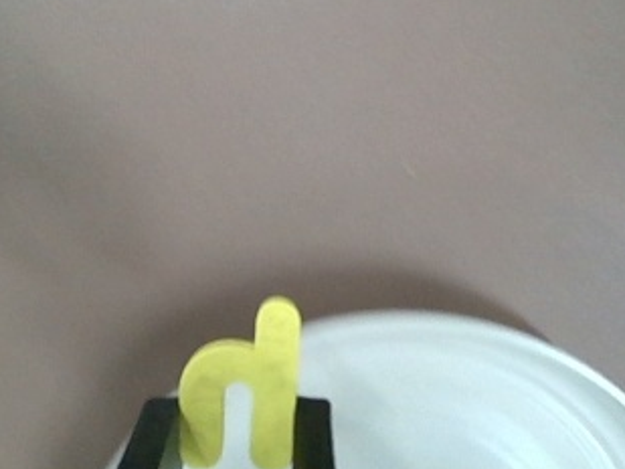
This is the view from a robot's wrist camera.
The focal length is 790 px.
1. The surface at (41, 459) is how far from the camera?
~0.256 metres.
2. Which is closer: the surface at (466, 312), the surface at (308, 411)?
The surface at (308, 411).
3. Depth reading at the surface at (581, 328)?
~0.257 metres.
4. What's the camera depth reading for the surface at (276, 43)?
~0.237 metres.
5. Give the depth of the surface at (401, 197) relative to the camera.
~0.246 metres.
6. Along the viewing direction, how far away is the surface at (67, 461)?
~0.257 metres.
